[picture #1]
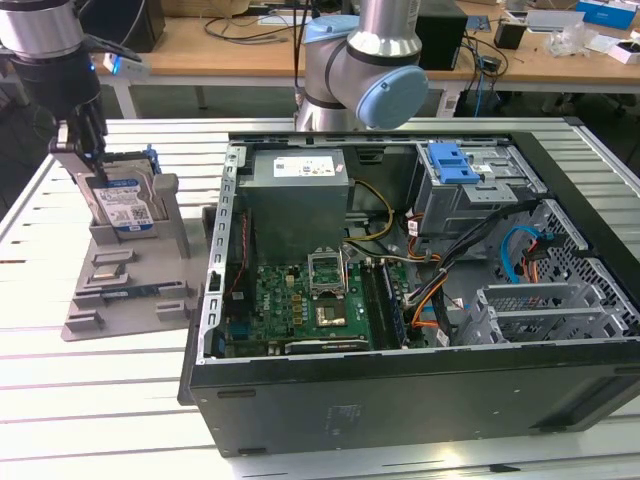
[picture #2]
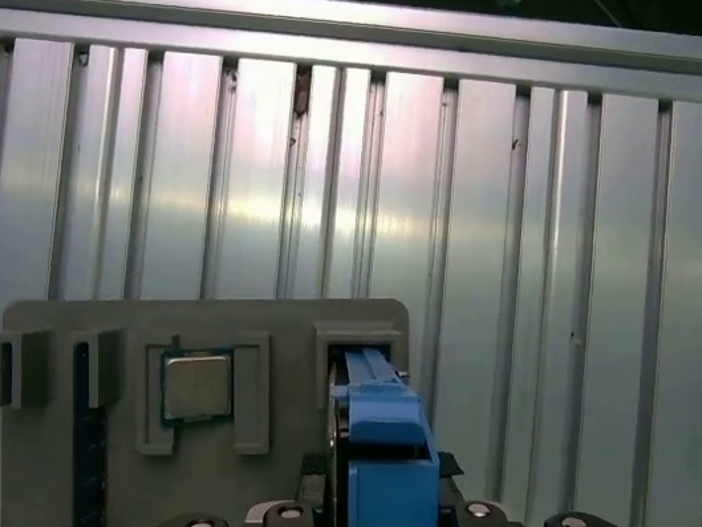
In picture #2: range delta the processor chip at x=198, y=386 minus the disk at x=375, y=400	13 cm
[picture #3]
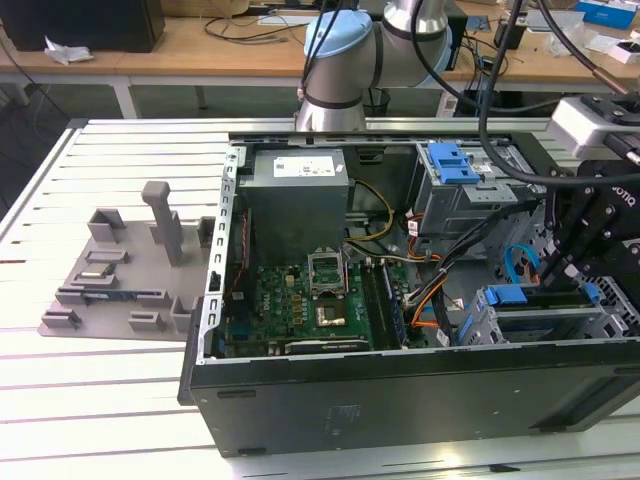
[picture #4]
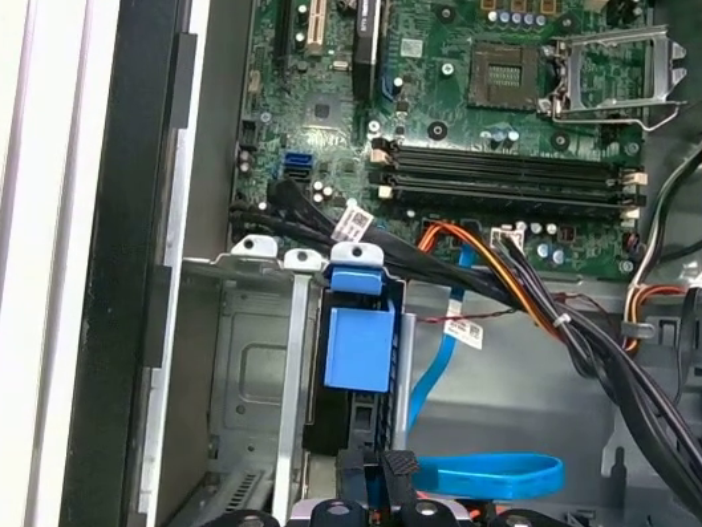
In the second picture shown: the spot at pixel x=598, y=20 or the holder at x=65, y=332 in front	the holder at x=65, y=332
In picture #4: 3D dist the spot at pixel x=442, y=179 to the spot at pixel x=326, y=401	18 cm
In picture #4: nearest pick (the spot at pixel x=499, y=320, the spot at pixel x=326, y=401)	the spot at pixel x=326, y=401
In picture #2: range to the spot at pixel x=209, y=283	28 cm
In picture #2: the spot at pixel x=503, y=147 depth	29 cm
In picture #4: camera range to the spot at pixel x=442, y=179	32 cm
